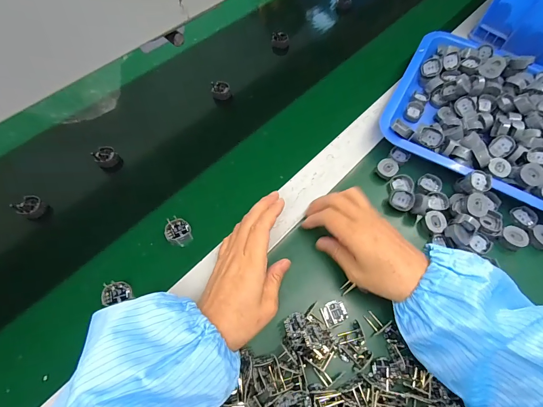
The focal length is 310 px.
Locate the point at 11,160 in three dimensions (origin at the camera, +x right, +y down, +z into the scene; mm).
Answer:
(-343, -57, 420)

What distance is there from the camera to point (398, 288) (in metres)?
0.28

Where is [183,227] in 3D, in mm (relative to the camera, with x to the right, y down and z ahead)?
(-105, 29, 373)

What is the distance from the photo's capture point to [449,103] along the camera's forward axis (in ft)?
1.44

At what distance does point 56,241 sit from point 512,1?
0.79 m

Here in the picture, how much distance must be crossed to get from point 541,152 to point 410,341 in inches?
11.57

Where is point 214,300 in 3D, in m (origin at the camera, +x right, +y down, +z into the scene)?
(-0.052, 0.089, 0.285)

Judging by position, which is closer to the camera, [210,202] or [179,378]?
[179,378]

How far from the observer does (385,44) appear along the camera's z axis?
52.6cm

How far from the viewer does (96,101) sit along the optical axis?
59.4 centimetres

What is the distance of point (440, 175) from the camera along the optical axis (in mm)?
394

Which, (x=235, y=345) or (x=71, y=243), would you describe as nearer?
(x=235, y=345)

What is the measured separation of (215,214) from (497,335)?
1.051ft

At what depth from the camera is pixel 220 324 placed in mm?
272

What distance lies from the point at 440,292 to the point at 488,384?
4.15 inches

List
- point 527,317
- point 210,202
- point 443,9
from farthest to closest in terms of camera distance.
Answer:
point 443,9 → point 210,202 → point 527,317

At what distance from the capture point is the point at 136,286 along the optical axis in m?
0.36

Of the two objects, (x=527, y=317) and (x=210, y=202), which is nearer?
(x=527, y=317)

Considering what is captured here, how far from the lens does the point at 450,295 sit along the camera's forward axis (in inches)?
9.92

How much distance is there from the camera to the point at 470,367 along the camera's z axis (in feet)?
0.80

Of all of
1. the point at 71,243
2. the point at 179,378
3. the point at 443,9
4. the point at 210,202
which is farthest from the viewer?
the point at 443,9

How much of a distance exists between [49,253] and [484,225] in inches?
24.01

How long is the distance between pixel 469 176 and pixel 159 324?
0.37 m
